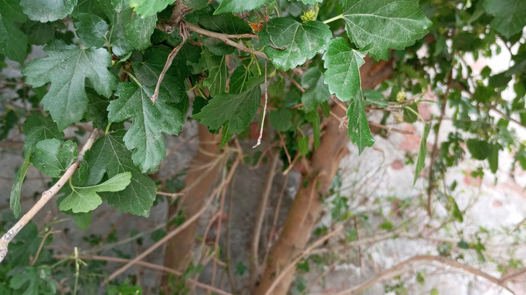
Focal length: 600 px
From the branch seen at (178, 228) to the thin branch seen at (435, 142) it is 0.7 m.
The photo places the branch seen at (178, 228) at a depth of 1.5 m.
